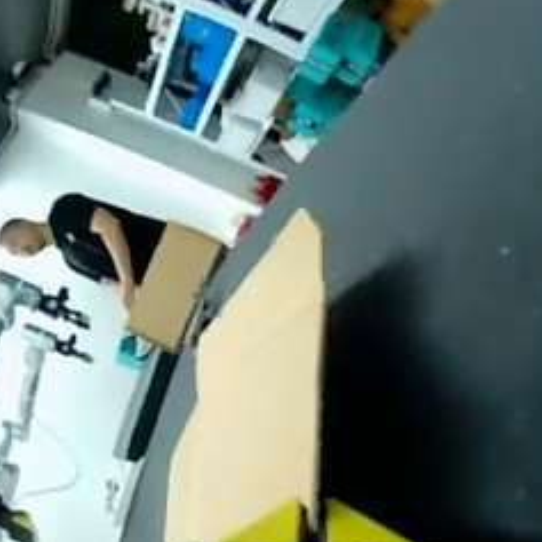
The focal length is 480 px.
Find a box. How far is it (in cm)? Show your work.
Location: (188, 252)
Edges: (149, 340), (196, 231)
Apparent size = sqrt((196 - 149)^2 + (340 - 231)^2) = 119 px
Actual size: about 34.2 cm
Distance = focal length * actual size / apparent size = 480 * 34.2 / 119 = 137.9 cm
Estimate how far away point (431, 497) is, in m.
0.124
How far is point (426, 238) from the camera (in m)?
0.186
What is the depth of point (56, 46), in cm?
308.8
